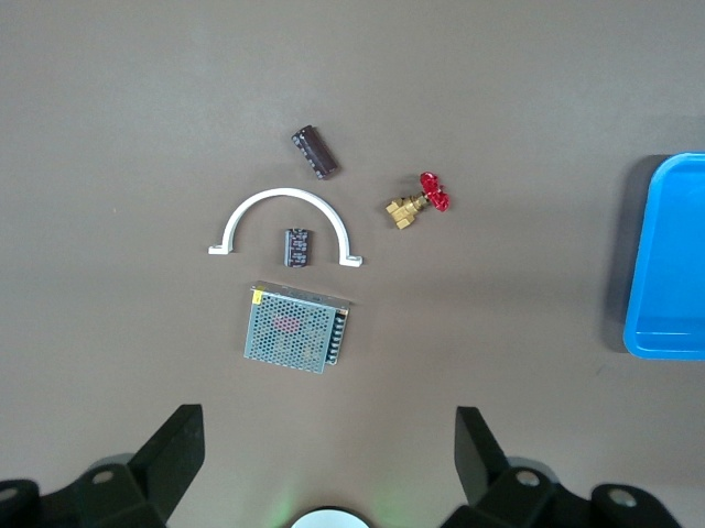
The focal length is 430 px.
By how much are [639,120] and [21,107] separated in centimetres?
76.9

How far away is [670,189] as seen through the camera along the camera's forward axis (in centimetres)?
52.6

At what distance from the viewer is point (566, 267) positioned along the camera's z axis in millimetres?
562

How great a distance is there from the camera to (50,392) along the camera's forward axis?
644 mm

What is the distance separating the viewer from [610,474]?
63.8 cm

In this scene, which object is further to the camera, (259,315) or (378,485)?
(378,485)

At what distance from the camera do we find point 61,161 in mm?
555

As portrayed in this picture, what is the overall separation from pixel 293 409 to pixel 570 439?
411 mm

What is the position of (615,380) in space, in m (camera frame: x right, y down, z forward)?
(0.367, 0.158, 0.599)

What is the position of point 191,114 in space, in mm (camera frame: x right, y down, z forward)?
(-207, -193, 533)

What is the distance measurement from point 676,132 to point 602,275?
19.2 cm

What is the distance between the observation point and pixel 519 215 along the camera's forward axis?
1.793 feet

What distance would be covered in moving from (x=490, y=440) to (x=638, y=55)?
55.7 centimetres

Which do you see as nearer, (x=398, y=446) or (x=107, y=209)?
(x=107, y=209)

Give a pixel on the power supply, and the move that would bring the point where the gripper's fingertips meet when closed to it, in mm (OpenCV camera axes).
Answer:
[297, 327], offset (-66, 15, 398)

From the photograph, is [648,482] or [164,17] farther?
[648,482]

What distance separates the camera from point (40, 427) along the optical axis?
2.167 ft

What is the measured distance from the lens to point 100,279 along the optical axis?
1.950 ft
